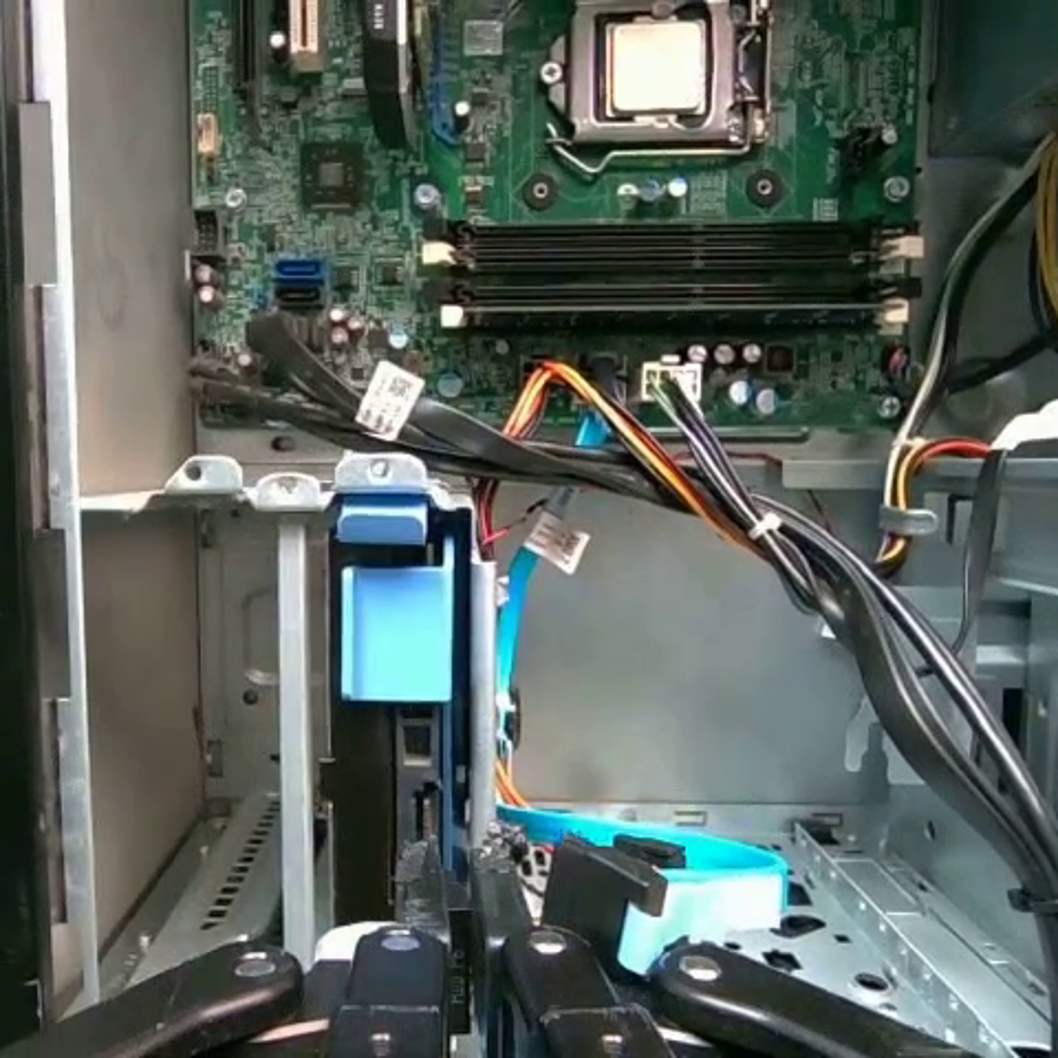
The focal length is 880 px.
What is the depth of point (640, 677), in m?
0.33
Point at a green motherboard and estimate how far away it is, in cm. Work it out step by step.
Position in the image: (298, 177)
Endpoints: (197, 214), (915, 214)
Size in pixels = 915 − 197 = 718 px
Physical size ≈ 24.1 cm
Depth = focal length × physical size / size in pixels = 880 × 24.1 / 718 = 29.5 cm
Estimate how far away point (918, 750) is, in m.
0.20
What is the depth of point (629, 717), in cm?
32.9
